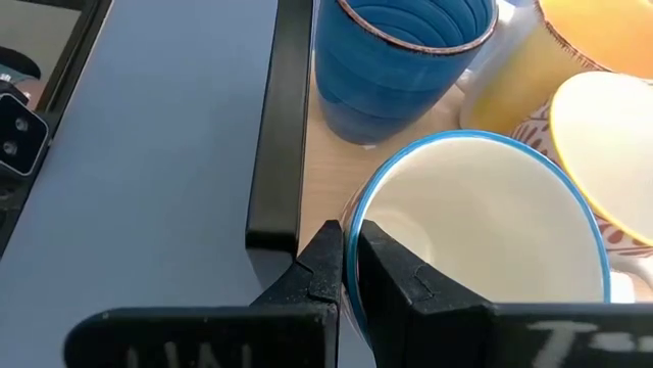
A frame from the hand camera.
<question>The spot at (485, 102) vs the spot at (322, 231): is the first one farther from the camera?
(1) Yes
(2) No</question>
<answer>(1) Yes</answer>
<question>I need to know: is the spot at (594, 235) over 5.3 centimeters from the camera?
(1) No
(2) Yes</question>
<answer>(2) Yes</answer>
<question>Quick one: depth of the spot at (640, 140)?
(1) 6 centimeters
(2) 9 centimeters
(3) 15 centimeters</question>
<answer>(3) 15 centimeters</answer>
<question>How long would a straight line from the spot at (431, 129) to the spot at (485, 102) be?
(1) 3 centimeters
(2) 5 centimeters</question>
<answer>(2) 5 centimeters</answer>
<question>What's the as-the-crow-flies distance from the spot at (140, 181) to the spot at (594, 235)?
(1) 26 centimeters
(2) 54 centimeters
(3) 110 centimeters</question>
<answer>(1) 26 centimeters</answer>
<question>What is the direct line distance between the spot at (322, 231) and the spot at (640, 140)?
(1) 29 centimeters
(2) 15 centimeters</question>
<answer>(2) 15 centimeters</answer>
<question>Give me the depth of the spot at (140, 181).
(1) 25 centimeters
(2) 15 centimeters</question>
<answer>(1) 25 centimeters</answer>
